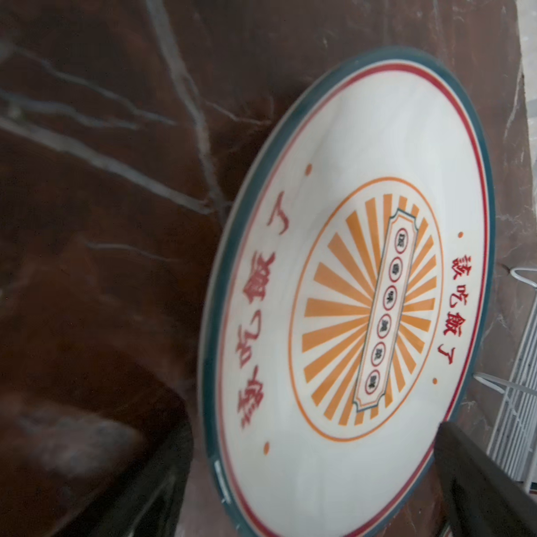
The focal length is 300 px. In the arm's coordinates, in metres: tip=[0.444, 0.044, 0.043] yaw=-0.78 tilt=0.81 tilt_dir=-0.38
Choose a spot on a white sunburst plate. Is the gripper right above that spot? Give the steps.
White sunburst plate: at (347, 297)
Where the gripper would land: (277, 410)
Gap right in the image ≈ 0.042 m
Gap up in the image ≈ 0.030 m
Image right, in the arm's axes = (cos(yaw), sin(yaw)) = (cos(-0.78), sin(-0.78)) = (0.711, -0.703)
Image up, in the arm's axes = (-sin(yaw), cos(yaw)) = (0.703, 0.711)
Move = gap right · image right + gap up · image up = 0.042 · (0.711, -0.703) + 0.030 · (0.703, 0.711) = (0.051, -0.008) m
New position = tip + move = (0.444, 0.044) + (0.051, -0.008) = (0.495, 0.036) m
Length of the move = √(0.051² + (-0.008)²) = 0.052 m
Lined up (within 0.02 m)? 0.052 ≥ 0.02, so no
